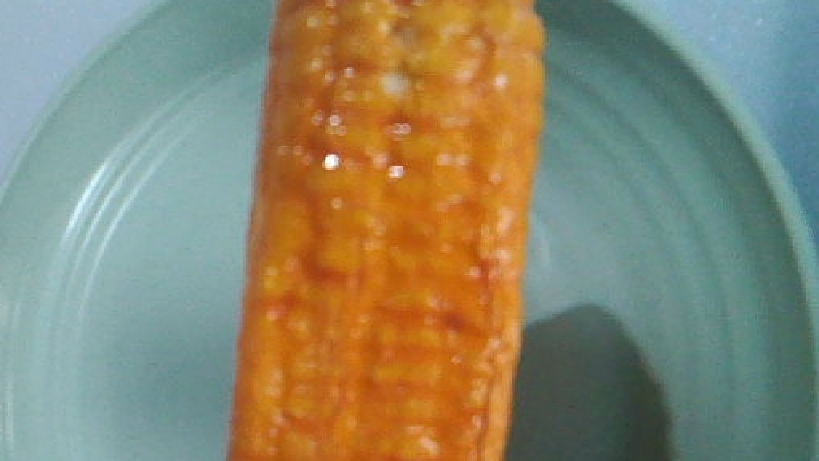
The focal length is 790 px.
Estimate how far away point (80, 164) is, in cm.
21.5
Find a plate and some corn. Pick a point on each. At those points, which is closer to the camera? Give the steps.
Plate: pixel (677, 383), depth ~ 15.8 cm
Corn: pixel (403, 108), depth ~ 9.0 cm
Depths: 9.0 < 15.8
Closer: corn
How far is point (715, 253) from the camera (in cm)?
15.3
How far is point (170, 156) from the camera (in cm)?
21.3
